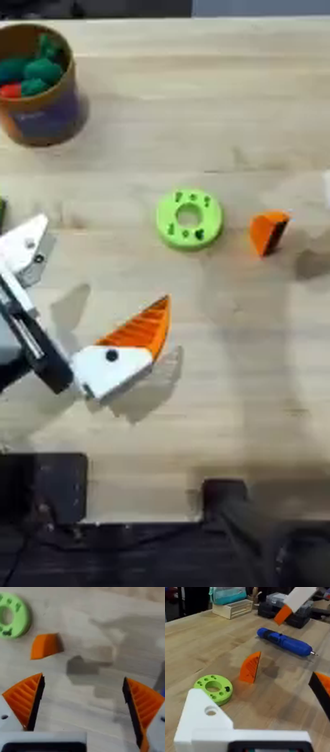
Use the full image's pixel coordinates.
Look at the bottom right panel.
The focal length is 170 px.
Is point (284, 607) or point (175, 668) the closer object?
point (284, 607)

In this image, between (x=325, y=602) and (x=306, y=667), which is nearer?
(x=306, y=667)

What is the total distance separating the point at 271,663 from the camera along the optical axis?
0.53 m

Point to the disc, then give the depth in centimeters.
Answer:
(213, 687), 39.6 centimeters

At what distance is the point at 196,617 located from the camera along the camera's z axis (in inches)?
28.66

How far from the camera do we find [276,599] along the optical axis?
0.81 meters

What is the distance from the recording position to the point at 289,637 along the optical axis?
599mm

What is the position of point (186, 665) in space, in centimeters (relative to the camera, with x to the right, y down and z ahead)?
(-17.0, -1.2, 45.4)

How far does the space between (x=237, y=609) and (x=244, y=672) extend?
47.3 centimetres

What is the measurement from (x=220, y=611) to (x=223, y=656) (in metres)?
0.35

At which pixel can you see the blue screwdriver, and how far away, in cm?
(283, 641), 59.4 cm

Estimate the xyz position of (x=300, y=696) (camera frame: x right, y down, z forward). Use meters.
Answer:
(0.132, 0.068, 0.430)

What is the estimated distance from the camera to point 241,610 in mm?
828

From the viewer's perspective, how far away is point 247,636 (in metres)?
0.65

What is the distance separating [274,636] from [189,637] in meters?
0.30

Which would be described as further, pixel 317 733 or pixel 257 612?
pixel 257 612

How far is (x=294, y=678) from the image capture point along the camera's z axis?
484 millimetres

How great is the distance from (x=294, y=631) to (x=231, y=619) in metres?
0.29

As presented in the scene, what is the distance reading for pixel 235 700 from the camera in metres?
0.38
